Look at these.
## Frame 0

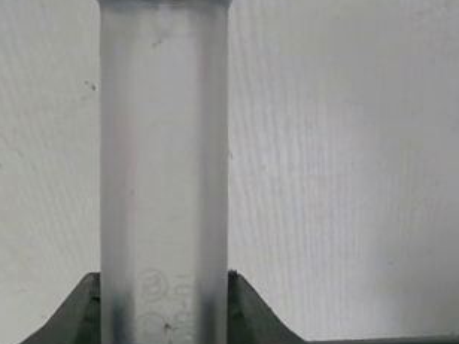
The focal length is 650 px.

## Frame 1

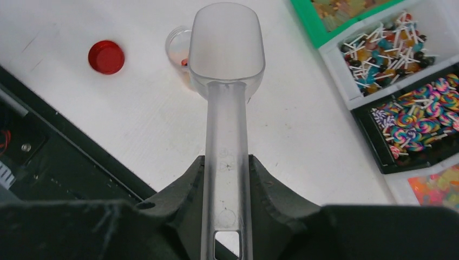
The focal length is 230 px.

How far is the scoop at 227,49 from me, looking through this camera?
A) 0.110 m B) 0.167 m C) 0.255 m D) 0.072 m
B) 0.167 m
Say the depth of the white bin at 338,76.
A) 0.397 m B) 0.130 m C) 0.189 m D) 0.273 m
A) 0.397 m
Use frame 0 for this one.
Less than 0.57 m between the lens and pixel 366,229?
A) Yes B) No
A) Yes
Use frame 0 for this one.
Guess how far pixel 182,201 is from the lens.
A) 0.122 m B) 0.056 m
A) 0.122 m
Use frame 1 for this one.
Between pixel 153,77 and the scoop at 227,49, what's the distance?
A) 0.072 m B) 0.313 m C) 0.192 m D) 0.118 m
B) 0.313 m
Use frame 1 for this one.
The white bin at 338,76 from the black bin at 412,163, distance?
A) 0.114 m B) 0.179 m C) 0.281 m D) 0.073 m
B) 0.179 m
